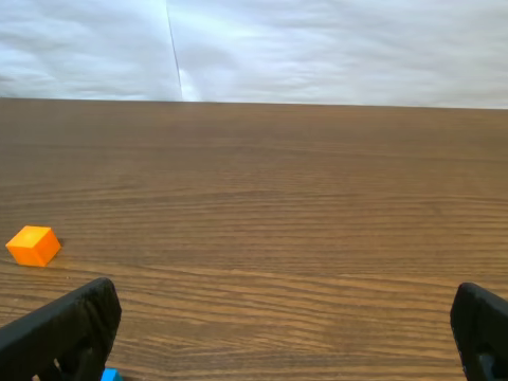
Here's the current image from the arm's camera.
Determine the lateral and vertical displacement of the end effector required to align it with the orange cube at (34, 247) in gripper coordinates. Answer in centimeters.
Go 22.6 centimeters to the left and 11.3 centimeters down.
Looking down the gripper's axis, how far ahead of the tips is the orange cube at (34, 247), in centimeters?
17.1 centimeters.
